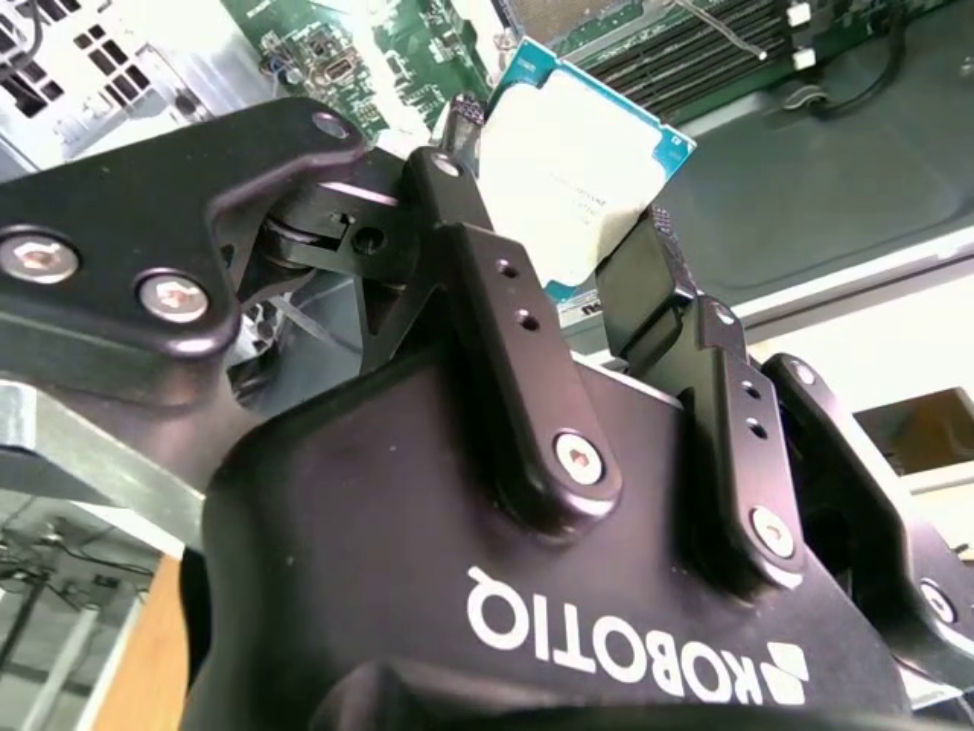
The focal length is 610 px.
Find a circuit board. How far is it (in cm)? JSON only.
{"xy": [329, 54], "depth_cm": 28.8}
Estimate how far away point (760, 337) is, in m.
0.209
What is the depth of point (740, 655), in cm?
6.1
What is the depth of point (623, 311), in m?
0.131
